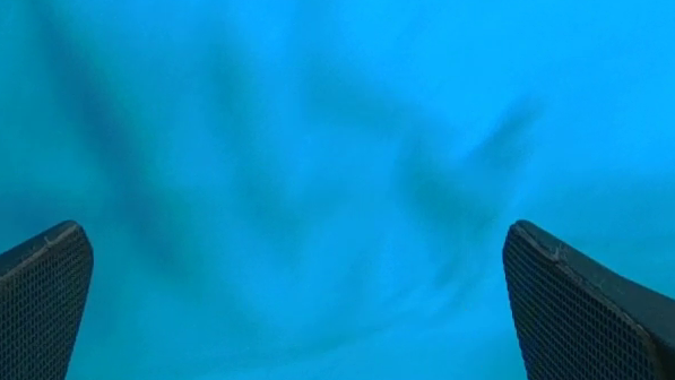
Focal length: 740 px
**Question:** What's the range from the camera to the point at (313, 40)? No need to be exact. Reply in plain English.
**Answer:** The camera is 9 inches from the point at (313, 40).

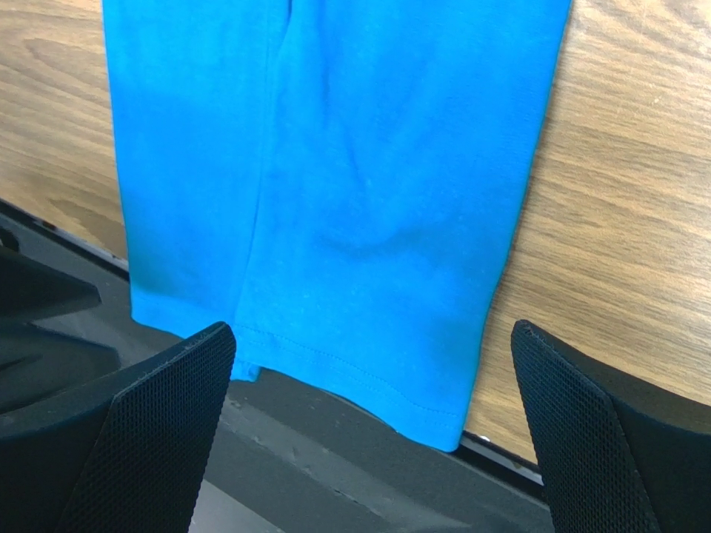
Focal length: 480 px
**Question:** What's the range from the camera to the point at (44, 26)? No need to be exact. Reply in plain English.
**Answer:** The camera is 11 inches from the point at (44, 26).

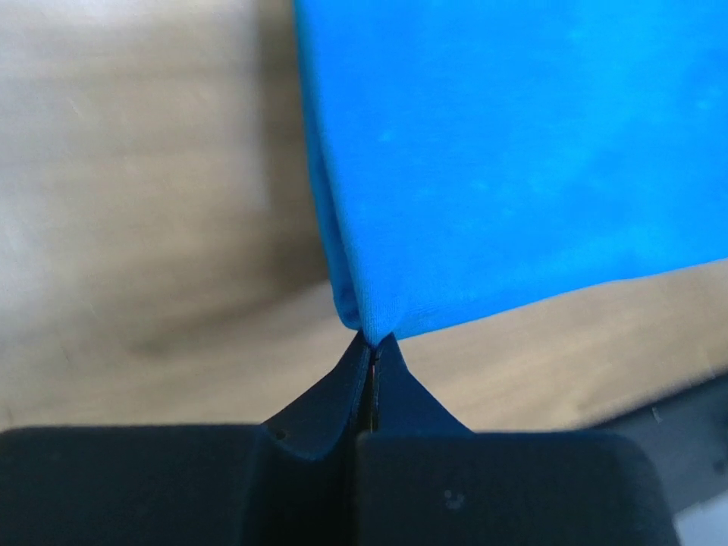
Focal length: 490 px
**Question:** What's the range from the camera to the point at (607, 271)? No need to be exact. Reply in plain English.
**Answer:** The camera is 7 inches from the point at (607, 271).

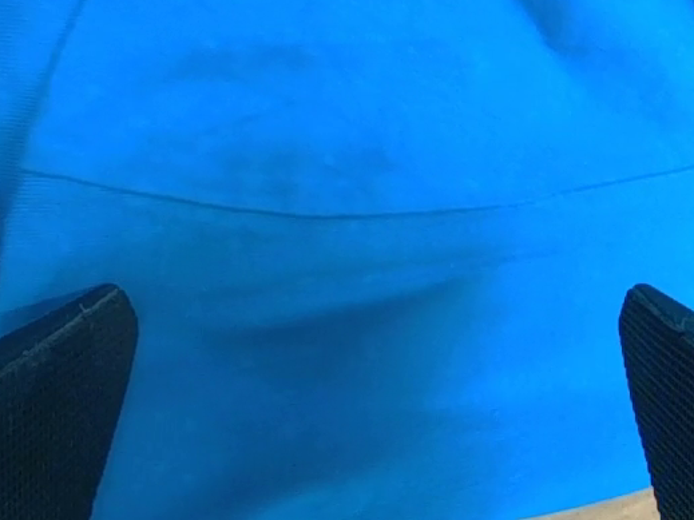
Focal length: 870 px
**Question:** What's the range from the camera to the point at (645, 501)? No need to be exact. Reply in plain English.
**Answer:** The camera is 8 inches from the point at (645, 501).

